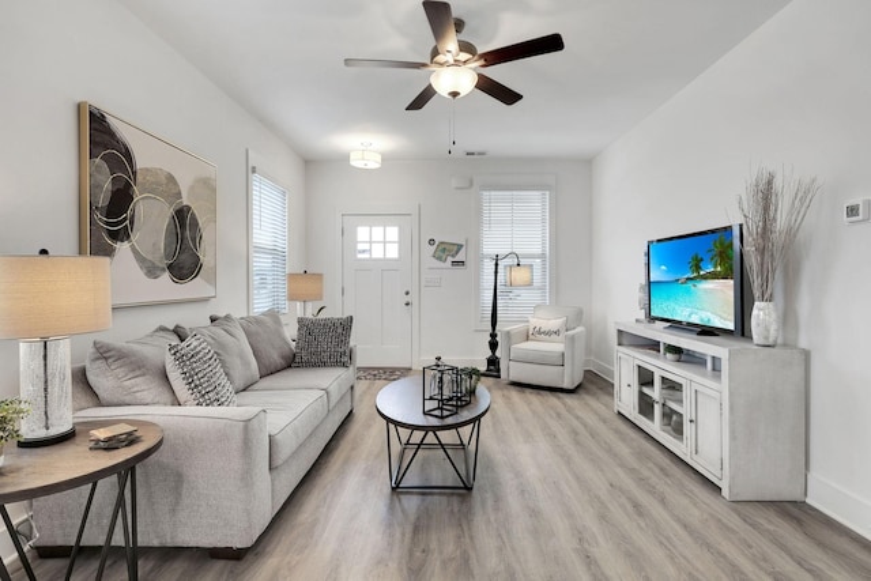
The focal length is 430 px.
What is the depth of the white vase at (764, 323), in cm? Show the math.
Edge pixels: (765, 301), (765, 346)
Physical size: about 24.7 cm
Apparent size = 346 - 301 = 45 px
Depth = focal length * physical size / apparent size = 430 * 24.7 / 45 = 236.0 cm
